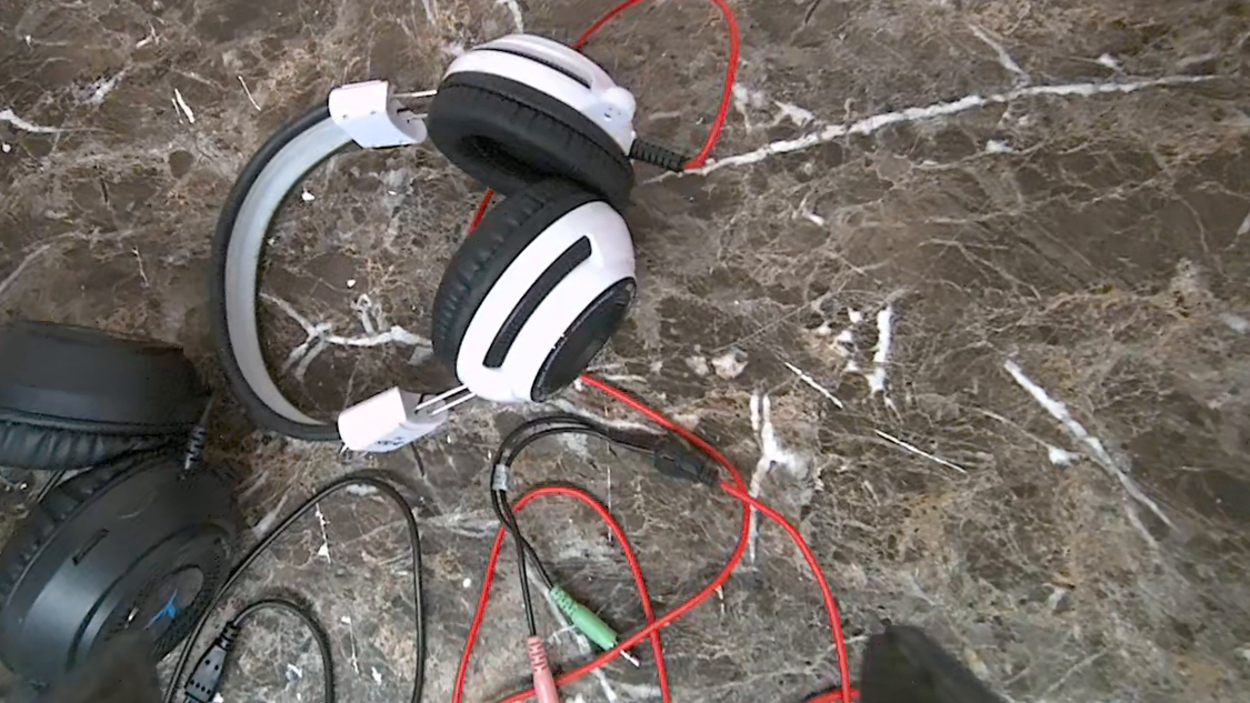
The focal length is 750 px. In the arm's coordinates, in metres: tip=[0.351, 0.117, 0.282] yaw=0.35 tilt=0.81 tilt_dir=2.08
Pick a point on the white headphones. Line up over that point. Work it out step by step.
White headphones: at (528, 120)
Spot straight below the gripper: (606, 559)
Offset right in the image ≈ -0.020 m
Offset up in the image ≈ 0.162 m
Image right, in the arm's axes = (cos(yaw), sin(yaw)) = (cos(0.35), sin(0.35)) = (0.939, 0.343)
Image up, in the arm's axes = (-sin(yaw), cos(yaw)) = (-0.343, 0.939)
Move = offset right * image right + offset up * image up = -0.020 * (0.939, 0.343) + 0.162 * (-0.343, 0.939) = (-0.074, 0.145) m
New position = tip + move = (0.351, 0.117) + (-0.074, 0.145) = (0.277, 0.262) m
Distance to move = sqrt((-0.074)^2 + 0.145^2) = 0.163 m
Lined up before the move (within 0.02 m)? 0.163 >= 0.02, so no
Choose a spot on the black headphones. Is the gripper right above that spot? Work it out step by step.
Black headphones: at (76, 402)
Spot straight below the gripper: (606, 559)
Offset right in the image ≈ -0.212 m
Offset up in the image ≈ 0.060 m
Image right, in the arm's axes = (cos(yaw), sin(yaw)) = (cos(0.35), sin(0.35)) = (0.939, 0.343)
Image up, in the arm's axes = (-sin(yaw), cos(yaw)) = (-0.343, 0.939)
Move = offset right * image right + offset up * image up = -0.212 * (0.939, 0.343) + 0.060 * (-0.343, 0.939) = (-0.220, -0.016) m
New position = tip + move = (0.351, 0.117) + (-0.220, -0.016) = (0.131, 0.101) m
Distance to move = sqrt((-0.220)^2 + (-0.016)^2) = 0.221 m
Lined up (within 0.02 m)? 0.221 >= 0.02, so no
